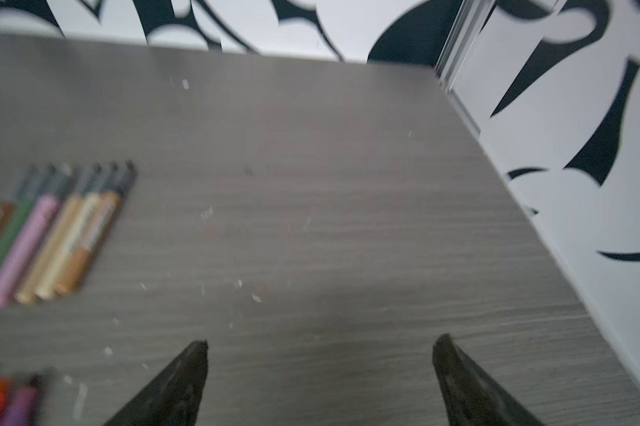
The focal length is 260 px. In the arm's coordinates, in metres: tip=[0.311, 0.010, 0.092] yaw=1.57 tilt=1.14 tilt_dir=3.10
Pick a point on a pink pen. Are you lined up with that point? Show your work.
Pink pen: pixel (37, 226)
Where the gripper would land if lowered vertically: (307, 385)
Offset right in the picture ≈ -0.212 m
Offset up in the picture ≈ 0.095 m
Picture right, in the arm's axes = (cos(yaw), sin(yaw)) = (cos(1.57), sin(1.57)) = (0.001, 1.000)
Picture up, in the arm's axes = (-sin(yaw), cos(yaw)) = (-1.000, 0.001)
Move = offset right × picture right + offset up × picture up = -0.212 × (0.001, 1.000) + 0.095 × (-1.000, 0.001) = (-0.095, -0.212) m
Goal = tip + move = (0.311, 0.010) + (-0.095, -0.212) = (0.216, -0.202) m
Length of the move = √((-0.095)² + (-0.212)²) = 0.232 m
Lined up (within 0.02 m)? 0.232 ≥ 0.02, so no
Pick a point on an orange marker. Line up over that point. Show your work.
Orange marker: pixel (112, 198)
Where the gripper would land if lowered vertically: (307, 385)
Offset right in the picture ≈ -0.172 m
Offset up in the picture ≈ 0.125 m
Picture right, in the arm's axes = (cos(yaw), sin(yaw)) = (cos(1.57), sin(1.57)) = (0.001, 1.000)
Picture up, in the arm's axes = (-sin(yaw), cos(yaw)) = (-1.000, 0.001)
Move = offset right × picture right + offset up × picture up = -0.172 × (0.001, 1.000) + 0.125 × (-1.000, 0.001) = (-0.125, -0.172) m
Goal = tip + move = (0.311, 0.010) + (-0.125, -0.172) = (0.186, -0.162) m
Length of the move = √((-0.125)² + (-0.172)²) = 0.213 m
Lined up before moving (within 0.02 m)? 0.213 ≥ 0.02, so no
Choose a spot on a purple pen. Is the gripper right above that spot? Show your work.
Purple pen: pixel (18, 411)
Where the gripper would land if lowered vertically: (307, 385)
Offset right in the picture ≈ -0.162 m
Offset up in the picture ≈ -0.013 m
Picture right, in the arm's axes = (cos(yaw), sin(yaw)) = (cos(1.57), sin(1.57)) = (0.001, 1.000)
Picture up, in the arm's axes = (-sin(yaw), cos(yaw)) = (-1.000, 0.001)
Move = offset right × picture right + offset up × picture up = -0.162 × (0.001, 1.000) + (-0.013) × (-1.000, 0.001) = (0.013, -0.162) m
Goal = tip + move = (0.311, 0.010) + (0.013, -0.162) = (0.324, -0.152) m
Length of the move = √(0.013² + (-0.162)²) = 0.163 m
Lined up (within 0.02 m)? 0.163 ≥ 0.02, so no
